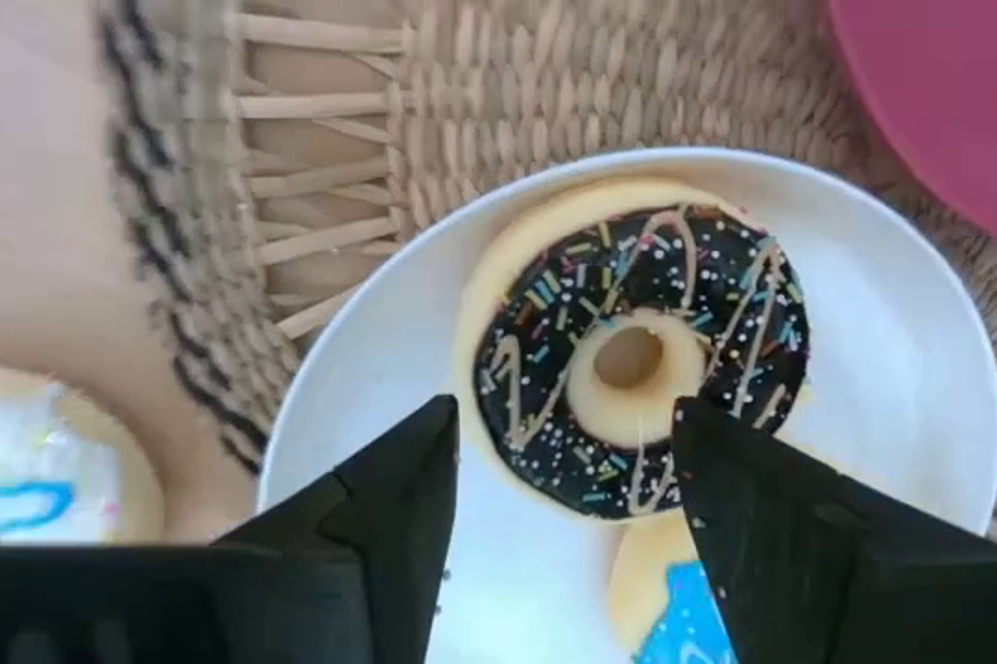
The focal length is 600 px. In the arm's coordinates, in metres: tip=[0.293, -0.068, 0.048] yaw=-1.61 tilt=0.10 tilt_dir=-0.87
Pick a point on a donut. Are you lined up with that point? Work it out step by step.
Donut: at (636, 310)
Going straight down, the gripper lands at: (562, 391)
Offset right in the image ≈ 0.015 m
Offset up in the image ≈ 0.017 m
Image right, in the arm's axes = (cos(yaw), sin(yaw)) = (cos(-1.61), sin(-1.61)) = (-0.039, -0.999)
Image up, in the arm's axes = (-sin(yaw), cos(yaw)) = (0.999, -0.039)
Move = offset right * image right + offset up * image up = 0.015 * (-0.039, -0.999) + 0.017 * (0.999, -0.039) = (0.016, -0.016) m
Goal = tip + move = (0.293, -0.068) + (0.016, -0.016) = (0.309, -0.084) m
Distance to move = sqrt(0.016^2 + (-0.016)^2) = 0.023 m
Lined up (within 0.02 m)? 0.023 >= 0.02, so no
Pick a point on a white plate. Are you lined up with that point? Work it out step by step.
White plate: at (898, 417)
Going straight down, the gripper lands at: (562, 391)
Offset right in the image ≈ 0.093 m
Offset up in the image ≈ -0.018 m
Image right, in the arm's axes = (cos(yaw), sin(yaw)) = (cos(-1.61), sin(-1.61)) = (-0.039, -0.999)
Image up, in the arm's axes = (-sin(yaw), cos(yaw)) = (0.999, -0.039)
Move = offset right * image right + offset up * image up = 0.093 * (-0.039, -0.999) + (-0.018) * (0.999, -0.039) = (-0.022, -0.092) m
Goal = tip + move = (0.293, -0.068) + (-0.022, -0.092) = (0.271, -0.160) m
Distance to move = sqrt((-0.022)^2 + (-0.092)^2) = 0.095 m
Lined up (within 0.02 m)? 0.095 >= 0.02, so no
